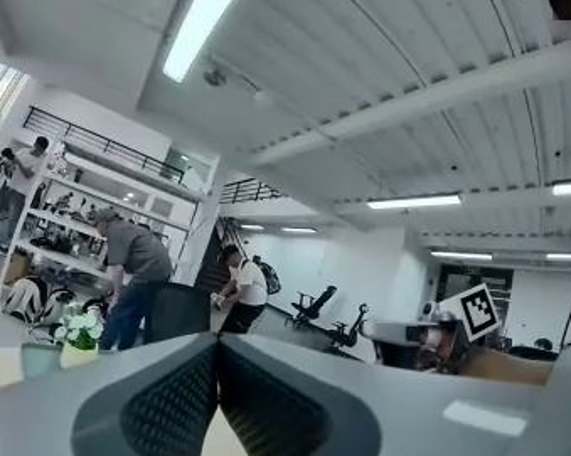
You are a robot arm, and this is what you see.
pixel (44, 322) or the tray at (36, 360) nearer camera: tray at (36, 360)
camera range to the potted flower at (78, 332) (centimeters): 47.6
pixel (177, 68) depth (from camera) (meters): 1.625
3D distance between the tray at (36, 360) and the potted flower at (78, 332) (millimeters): 159
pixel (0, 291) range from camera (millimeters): 1417
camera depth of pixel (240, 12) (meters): 1.445
